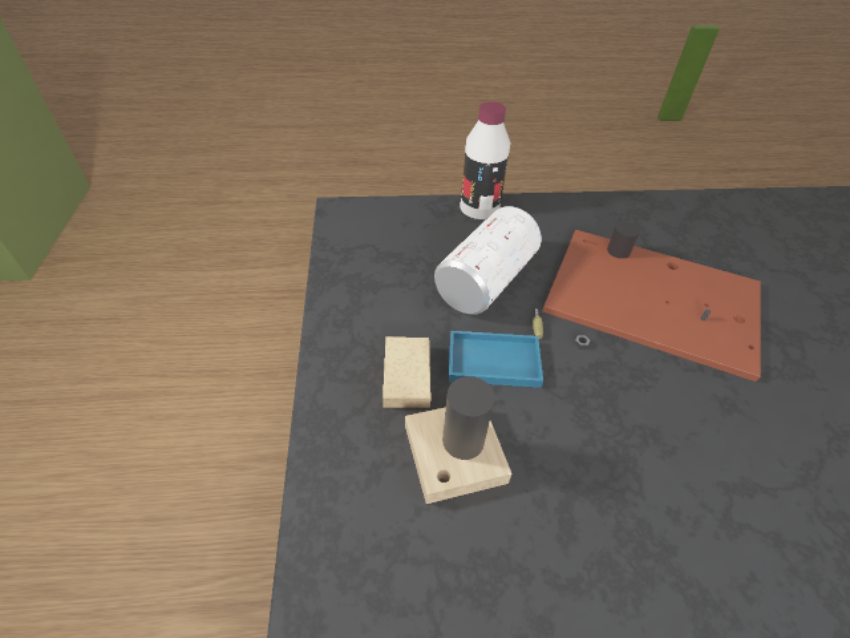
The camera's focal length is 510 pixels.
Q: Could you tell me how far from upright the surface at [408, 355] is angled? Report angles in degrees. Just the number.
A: 90
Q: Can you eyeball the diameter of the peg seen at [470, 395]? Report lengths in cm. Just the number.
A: 3.5
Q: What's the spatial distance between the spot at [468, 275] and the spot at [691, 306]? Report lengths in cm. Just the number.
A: 25.0
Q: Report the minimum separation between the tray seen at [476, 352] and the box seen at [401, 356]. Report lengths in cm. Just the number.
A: 1.8
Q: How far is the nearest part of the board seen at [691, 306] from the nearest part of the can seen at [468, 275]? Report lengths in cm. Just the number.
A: 3.2
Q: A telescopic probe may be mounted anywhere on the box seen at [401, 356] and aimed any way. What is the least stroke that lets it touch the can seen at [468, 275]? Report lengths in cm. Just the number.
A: 5.7
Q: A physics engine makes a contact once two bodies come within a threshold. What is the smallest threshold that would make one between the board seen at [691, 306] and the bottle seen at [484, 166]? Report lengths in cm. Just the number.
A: 10.0
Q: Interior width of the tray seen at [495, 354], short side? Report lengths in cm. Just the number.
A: 4.9
